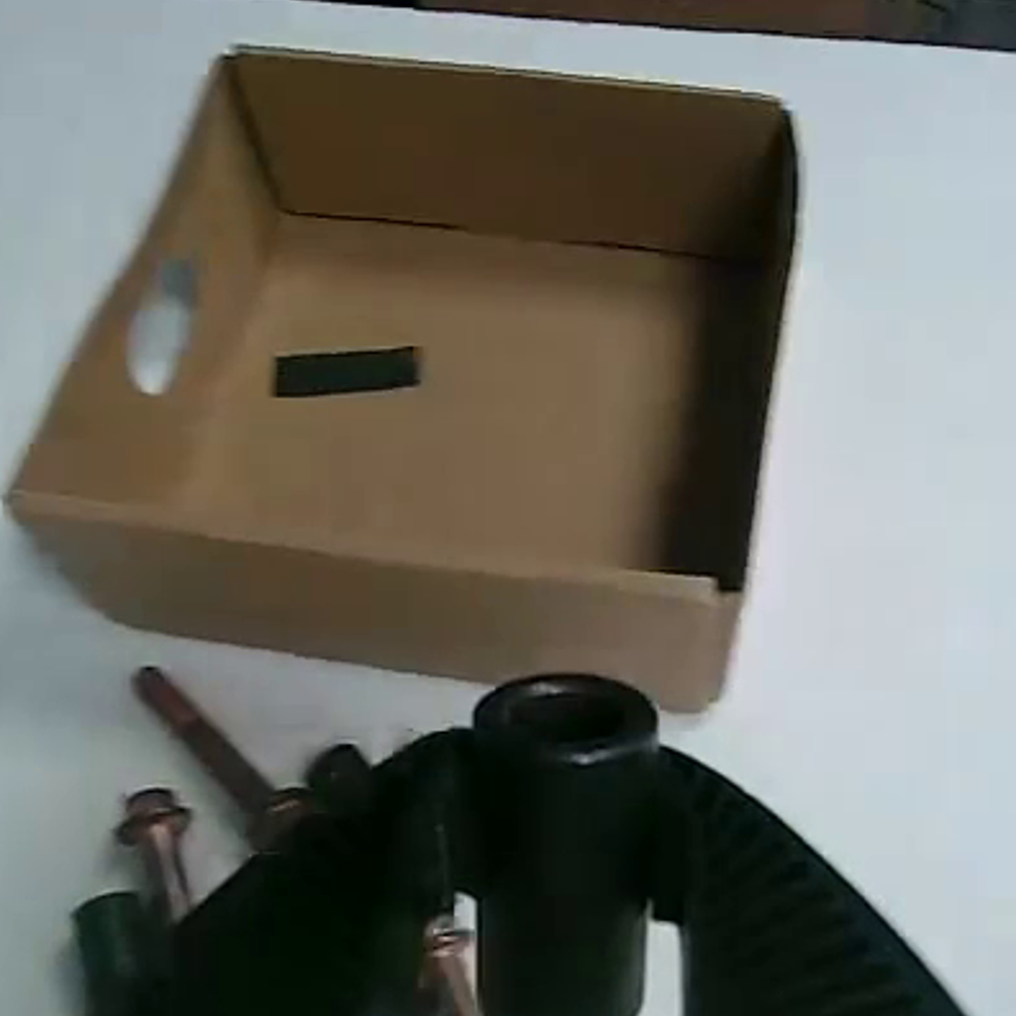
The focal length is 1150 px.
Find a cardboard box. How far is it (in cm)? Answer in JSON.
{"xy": [573, 242], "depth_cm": 41.3}
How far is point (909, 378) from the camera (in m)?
0.379
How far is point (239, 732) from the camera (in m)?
0.327
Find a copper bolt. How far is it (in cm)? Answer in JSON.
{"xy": [152, 814], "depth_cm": 30.6}
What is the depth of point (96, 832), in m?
0.315
